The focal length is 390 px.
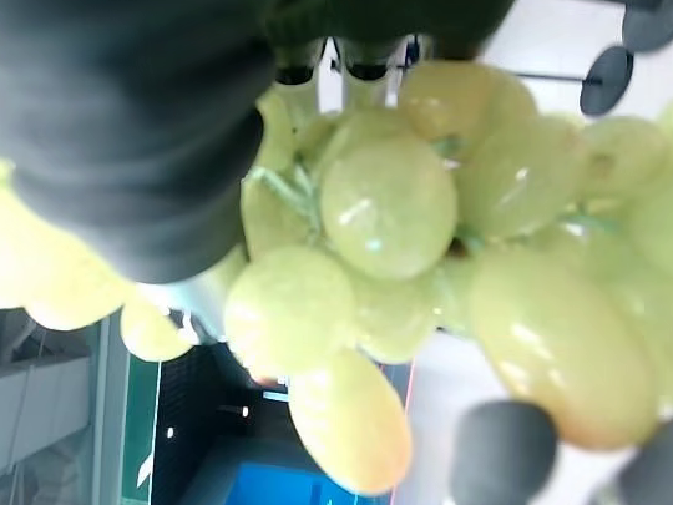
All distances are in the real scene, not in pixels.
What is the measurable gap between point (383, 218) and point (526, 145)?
33 mm

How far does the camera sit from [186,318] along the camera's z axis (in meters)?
0.085

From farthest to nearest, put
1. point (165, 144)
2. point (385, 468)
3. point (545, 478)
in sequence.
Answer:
point (385, 468)
point (545, 478)
point (165, 144)

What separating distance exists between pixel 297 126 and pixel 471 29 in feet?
0.154

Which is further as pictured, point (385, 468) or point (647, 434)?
point (385, 468)

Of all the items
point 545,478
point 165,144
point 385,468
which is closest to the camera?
point 165,144

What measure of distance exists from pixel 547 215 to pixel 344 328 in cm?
4.7

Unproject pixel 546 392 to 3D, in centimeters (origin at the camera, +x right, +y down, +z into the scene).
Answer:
(3.8, 2.5, 7.5)

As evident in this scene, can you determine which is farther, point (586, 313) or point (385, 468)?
point (385, 468)

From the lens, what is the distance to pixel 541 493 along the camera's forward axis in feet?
0.255

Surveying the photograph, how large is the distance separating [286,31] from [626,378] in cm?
8.9

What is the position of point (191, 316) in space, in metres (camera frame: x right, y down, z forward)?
(-0.032, 0.014, 0.083)

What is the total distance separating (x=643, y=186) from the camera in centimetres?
8.4

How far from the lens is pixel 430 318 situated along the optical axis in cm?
9.5

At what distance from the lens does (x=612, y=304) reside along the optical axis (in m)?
0.077

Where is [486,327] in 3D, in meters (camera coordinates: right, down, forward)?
(0.030, 0.015, 0.082)

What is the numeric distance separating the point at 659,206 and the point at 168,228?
93 millimetres

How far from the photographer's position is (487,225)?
85 mm

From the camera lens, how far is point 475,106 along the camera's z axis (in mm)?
87

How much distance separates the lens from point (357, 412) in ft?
0.321

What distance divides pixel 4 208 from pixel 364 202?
0.284 ft

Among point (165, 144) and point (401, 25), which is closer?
point (165, 144)

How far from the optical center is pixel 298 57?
106 mm
